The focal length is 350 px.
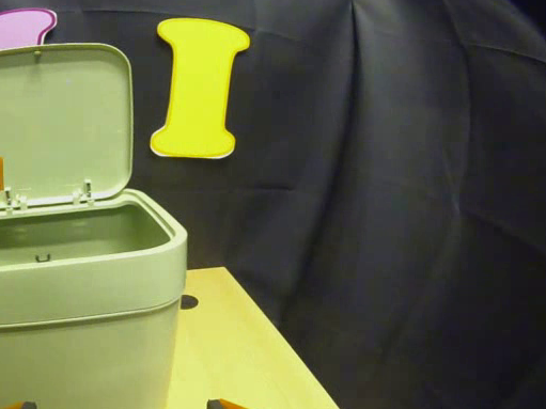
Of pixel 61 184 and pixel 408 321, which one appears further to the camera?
pixel 408 321

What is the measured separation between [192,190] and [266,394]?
1.398 ft

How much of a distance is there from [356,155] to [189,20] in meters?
0.433

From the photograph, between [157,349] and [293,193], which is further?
[293,193]

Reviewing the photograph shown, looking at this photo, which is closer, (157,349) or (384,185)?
(157,349)

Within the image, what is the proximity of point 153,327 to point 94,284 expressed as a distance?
60mm

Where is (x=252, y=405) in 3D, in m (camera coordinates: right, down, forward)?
(-0.002, 0.287, 0.381)

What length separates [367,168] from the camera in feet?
2.362

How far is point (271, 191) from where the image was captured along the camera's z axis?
73.4 centimetres

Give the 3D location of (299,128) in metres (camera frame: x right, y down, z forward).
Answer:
(0.065, -0.173, 0.698)

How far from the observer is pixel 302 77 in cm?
65.3

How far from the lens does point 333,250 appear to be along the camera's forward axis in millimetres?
793

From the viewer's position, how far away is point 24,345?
0.519 feet

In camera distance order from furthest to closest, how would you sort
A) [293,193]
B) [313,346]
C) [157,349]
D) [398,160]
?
1. [313,346]
2. [293,193]
3. [398,160]
4. [157,349]

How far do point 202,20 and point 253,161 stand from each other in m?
0.317

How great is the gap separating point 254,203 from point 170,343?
1.680 feet

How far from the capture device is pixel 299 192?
76.8 centimetres

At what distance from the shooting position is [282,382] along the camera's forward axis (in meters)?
0.438

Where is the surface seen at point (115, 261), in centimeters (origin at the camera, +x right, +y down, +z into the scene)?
(-9.2, 3.7, 18.4)

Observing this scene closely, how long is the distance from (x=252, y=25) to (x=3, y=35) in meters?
0.420

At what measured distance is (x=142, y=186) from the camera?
591 millimetres

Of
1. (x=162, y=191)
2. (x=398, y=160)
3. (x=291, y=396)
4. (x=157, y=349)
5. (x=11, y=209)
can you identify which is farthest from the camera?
(x=398, y=160)

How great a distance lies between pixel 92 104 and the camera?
0.305 m
